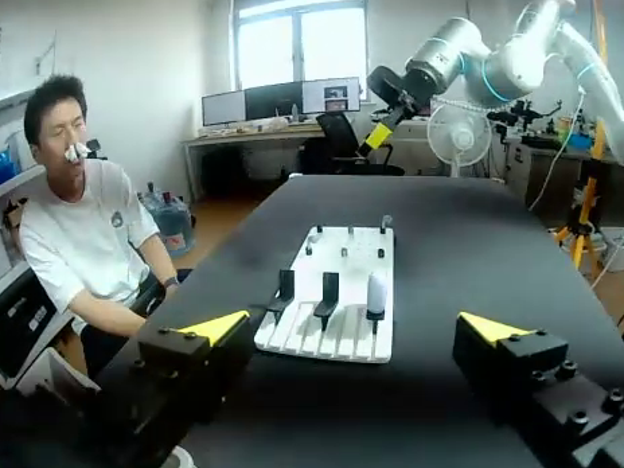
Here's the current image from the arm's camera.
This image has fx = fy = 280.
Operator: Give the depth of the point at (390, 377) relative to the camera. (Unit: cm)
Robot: 25.5 cm
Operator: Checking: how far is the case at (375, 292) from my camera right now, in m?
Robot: 0.299 m
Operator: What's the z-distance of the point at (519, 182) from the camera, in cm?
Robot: 138.3 cm
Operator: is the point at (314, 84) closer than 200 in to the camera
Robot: yes
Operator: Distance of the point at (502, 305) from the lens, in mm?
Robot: 304 mm
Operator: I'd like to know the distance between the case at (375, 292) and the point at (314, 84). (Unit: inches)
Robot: 105.7 in
